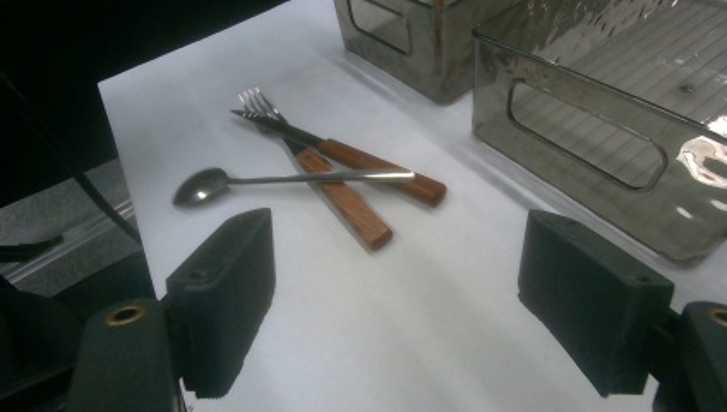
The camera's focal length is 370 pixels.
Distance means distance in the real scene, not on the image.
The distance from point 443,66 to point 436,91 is 24 millimeters.
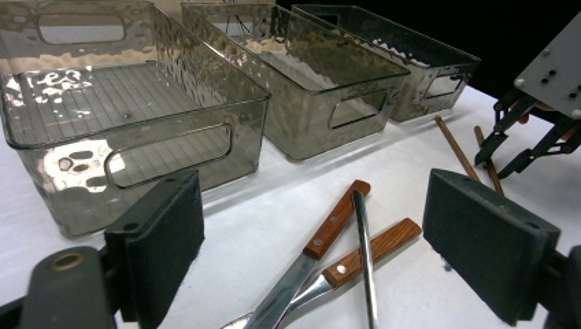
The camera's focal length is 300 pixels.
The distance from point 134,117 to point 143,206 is 262 millimeters.
